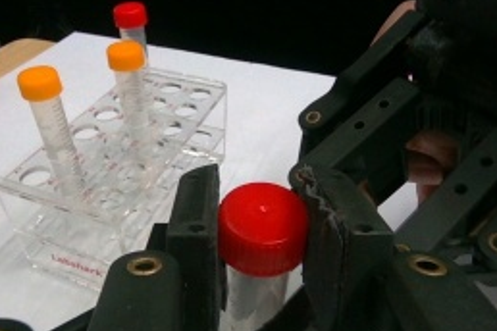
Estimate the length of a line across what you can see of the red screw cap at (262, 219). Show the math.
Actual size ≈ 2.2 cm
Opposite edges: (262, 183), (262, 276)
Size in the image = 276 - 183 = 93 px
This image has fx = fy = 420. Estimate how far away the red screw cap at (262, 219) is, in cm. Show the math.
Depth = focal length · actual size / size in the image = 420 · 2.2 / 93 = 9.9 cm
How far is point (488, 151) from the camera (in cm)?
11.0
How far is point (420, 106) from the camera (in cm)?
13.6
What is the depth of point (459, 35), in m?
0.127
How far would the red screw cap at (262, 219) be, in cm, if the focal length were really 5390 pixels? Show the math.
Depth = focal length · actual size / size in the image = 5390 · 2.2 / 93 = 127.5 cm
